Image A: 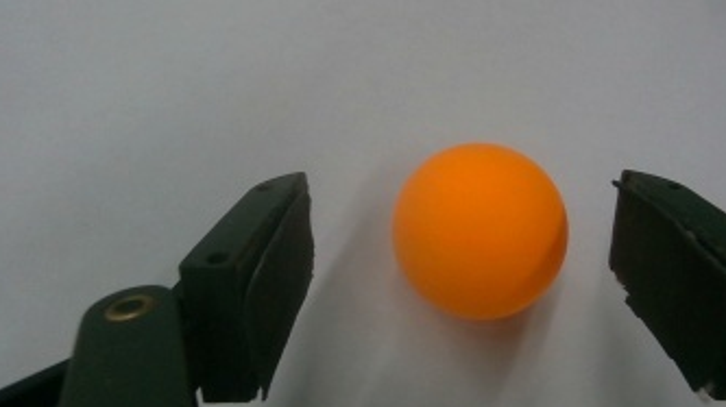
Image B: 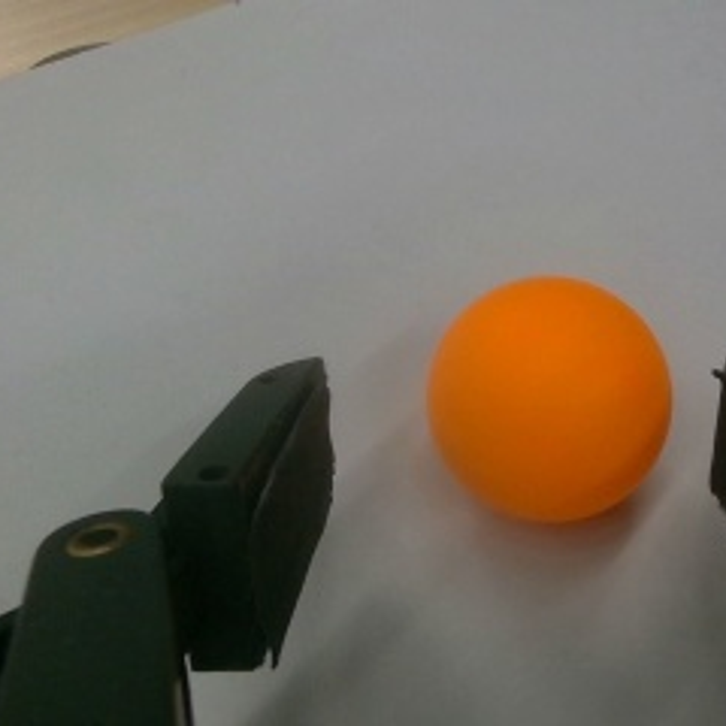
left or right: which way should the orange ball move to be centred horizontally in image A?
Left

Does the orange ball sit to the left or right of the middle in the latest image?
Right

